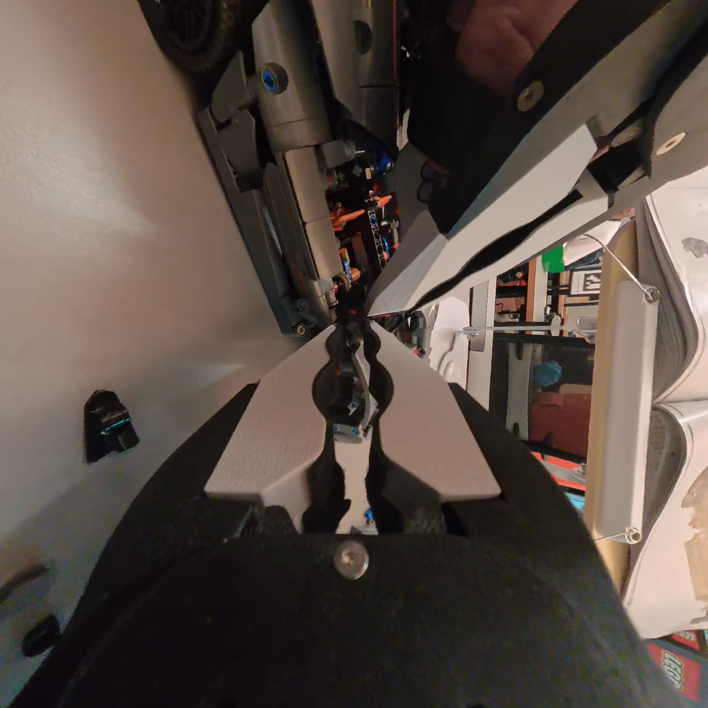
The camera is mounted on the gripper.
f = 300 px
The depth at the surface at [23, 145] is 0.087 meters.
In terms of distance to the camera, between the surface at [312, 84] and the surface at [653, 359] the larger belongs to the surface at [653, 359].
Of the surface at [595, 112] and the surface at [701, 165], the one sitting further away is the surface at [701, 165].
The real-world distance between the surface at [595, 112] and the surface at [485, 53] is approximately 0.035 meters.
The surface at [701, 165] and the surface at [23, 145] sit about 0.214 meters from each other.
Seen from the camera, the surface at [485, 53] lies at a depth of 0.081 meters.
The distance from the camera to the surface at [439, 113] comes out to 0.095 meters.
